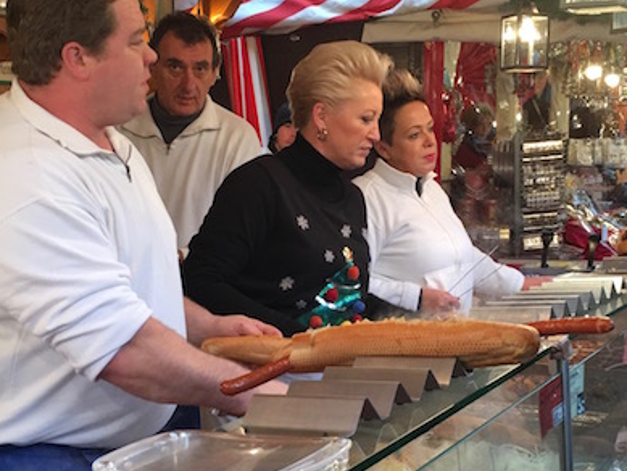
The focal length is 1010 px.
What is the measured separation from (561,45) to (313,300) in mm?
6735

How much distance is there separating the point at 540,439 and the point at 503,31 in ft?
17.7

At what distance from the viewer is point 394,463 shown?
1445 millimetres

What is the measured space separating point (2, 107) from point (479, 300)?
138 cm

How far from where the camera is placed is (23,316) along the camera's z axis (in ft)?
6.09

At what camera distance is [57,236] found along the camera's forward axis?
1.87m

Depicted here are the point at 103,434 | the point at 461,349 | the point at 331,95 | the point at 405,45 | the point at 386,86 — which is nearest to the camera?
the point at 461,349

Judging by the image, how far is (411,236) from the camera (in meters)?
3.78

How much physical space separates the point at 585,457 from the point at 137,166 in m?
1.37

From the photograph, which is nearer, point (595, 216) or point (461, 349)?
point (461, 349)

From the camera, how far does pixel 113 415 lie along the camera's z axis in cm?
204

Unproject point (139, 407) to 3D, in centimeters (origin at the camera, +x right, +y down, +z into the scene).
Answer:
(-36, 35, 208)

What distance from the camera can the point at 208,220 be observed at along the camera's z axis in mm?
3028

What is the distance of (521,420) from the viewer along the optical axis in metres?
2.06

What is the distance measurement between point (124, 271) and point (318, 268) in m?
1.15

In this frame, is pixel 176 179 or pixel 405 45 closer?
pixel 176 179

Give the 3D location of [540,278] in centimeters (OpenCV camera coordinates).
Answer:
(79, 15, 350)

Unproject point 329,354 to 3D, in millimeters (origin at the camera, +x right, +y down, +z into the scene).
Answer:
(26, 193, 1639)

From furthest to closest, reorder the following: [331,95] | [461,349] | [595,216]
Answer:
[595,216]
[331,95]
[461,349]

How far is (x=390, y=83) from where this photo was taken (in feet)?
12.8

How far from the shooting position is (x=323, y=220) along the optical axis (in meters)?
3.09

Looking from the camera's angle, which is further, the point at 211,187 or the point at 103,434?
the point at 211,187

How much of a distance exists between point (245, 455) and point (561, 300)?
53.6 inches
